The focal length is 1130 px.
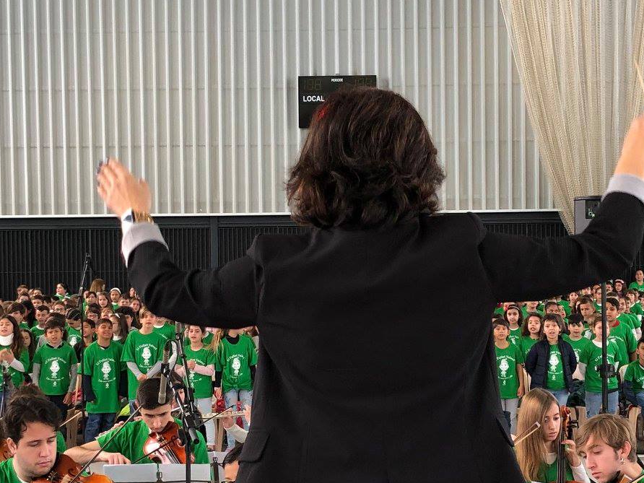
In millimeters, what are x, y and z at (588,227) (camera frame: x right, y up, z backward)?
(456, 23, -1945)

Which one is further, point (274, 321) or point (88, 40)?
point (88, 40)

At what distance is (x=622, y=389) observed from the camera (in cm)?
1116

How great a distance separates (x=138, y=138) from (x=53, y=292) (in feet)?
10.3

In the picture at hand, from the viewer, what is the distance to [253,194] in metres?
20.0

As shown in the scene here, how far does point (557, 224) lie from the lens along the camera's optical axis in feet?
65.2

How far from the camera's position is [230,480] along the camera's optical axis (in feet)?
17.2

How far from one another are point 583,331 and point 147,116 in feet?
33.2

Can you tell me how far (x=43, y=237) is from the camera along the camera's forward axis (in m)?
20.0

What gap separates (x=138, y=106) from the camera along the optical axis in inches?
783

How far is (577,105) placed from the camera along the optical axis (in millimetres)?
18732

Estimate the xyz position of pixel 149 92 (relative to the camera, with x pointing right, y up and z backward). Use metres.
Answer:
(-3.03, 2.61, -19.88)

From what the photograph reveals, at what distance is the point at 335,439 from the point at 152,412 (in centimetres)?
423

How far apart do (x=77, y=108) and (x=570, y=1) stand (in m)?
8.57

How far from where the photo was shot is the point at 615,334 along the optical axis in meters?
11.4

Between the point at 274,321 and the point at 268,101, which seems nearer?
the point at 274,321

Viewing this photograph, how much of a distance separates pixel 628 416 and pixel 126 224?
9.27m

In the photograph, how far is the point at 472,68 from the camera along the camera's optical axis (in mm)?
19917

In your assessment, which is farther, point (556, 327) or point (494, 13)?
point (494, 13)

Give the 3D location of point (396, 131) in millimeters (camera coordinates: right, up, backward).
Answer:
(126, 186, -1937)

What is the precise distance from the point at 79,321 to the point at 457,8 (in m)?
10.1

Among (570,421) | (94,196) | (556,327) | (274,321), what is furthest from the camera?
(94,196)

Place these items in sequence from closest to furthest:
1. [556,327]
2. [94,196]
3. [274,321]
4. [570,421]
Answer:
[274,321]
[570,421]
[556,327]
[94,196]
